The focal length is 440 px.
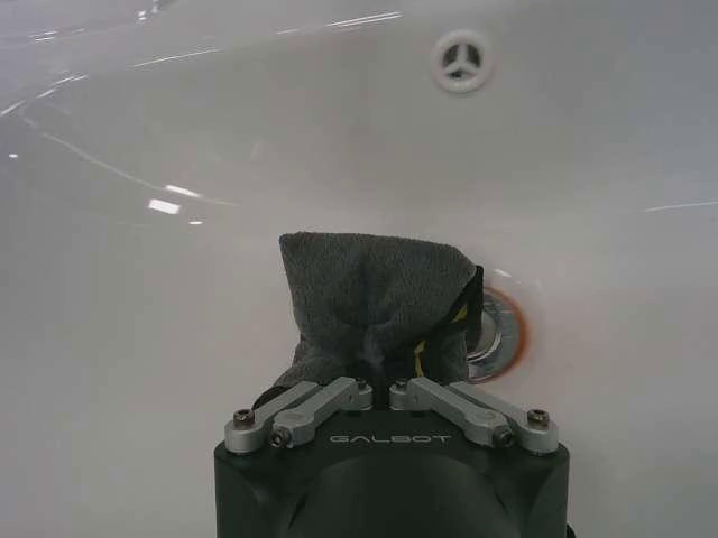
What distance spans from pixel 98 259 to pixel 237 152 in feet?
0.408

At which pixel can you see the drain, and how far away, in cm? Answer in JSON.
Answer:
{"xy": [496, 330], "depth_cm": 23.1}

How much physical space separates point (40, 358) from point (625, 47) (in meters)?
0.375

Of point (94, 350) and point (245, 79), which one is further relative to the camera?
point (94, 350)

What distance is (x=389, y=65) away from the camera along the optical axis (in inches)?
8.16

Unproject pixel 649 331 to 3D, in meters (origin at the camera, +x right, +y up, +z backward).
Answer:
(0.150, -0.030, -0.218)

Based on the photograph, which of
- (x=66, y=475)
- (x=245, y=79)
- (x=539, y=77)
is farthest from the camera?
(x=66, y=475)

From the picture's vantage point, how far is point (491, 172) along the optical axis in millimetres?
227

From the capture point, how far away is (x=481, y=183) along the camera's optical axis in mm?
232

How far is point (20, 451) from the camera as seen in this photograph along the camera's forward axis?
0.287m

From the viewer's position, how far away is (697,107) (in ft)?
0.615

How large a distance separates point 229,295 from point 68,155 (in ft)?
0.441

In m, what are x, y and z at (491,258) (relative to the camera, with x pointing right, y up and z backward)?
(0.077, 0.008, -0.240)

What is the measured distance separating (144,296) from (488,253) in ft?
0.728

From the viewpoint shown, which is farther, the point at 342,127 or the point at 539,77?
the point at 342,127

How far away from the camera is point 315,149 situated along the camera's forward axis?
0.245m

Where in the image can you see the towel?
(376, 300)

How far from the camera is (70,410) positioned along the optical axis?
11.27 inches

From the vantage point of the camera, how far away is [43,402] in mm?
289
